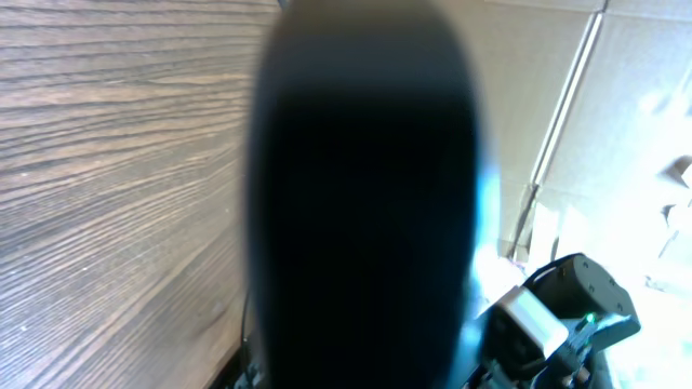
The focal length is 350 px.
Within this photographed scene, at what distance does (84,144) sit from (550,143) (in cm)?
89.1

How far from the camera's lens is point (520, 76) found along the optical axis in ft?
2.598

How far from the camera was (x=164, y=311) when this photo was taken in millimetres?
319

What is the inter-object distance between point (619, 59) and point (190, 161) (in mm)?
859

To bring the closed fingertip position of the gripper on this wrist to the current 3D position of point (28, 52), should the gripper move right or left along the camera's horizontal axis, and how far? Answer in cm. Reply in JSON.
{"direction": "left", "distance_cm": 15.8}

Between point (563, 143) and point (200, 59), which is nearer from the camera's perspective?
point (200, 59)

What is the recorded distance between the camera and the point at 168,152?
0.277 metres

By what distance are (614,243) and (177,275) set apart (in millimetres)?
982

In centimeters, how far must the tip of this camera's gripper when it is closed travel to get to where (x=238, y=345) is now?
44.8

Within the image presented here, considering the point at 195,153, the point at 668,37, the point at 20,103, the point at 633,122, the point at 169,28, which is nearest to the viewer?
the point at 20,103

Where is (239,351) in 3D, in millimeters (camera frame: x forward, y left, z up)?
(488, 150, -219)

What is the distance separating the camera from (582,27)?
72.6 cm

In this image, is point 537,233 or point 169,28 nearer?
point 169,28

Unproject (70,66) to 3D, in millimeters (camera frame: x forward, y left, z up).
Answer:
(194, 154, 72)

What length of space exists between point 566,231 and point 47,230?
3.298 ft

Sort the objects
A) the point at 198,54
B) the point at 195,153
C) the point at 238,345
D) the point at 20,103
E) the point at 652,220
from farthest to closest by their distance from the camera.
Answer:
the point at 652,220 → the point at 238,345 → the point at 195,153 → the point at 198,54 → the point at 20,103

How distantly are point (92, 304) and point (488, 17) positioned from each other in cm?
85.8

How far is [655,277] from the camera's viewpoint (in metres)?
0.863

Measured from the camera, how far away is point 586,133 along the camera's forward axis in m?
0.794

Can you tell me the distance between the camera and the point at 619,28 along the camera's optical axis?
709mm

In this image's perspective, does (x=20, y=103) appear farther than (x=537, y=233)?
No

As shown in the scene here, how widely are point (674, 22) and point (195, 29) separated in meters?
0.885

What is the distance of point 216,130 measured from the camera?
0.328 metres

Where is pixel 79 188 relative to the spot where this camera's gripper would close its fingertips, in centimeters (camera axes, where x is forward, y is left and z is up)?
(11.9, 16.4, 3.8)

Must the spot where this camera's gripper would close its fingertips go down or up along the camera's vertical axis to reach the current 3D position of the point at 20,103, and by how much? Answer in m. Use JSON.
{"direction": "up", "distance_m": 0.080}

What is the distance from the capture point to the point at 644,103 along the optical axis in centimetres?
74.0

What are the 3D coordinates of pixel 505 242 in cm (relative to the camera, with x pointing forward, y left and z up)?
(94.8, -42.9, -12.8)
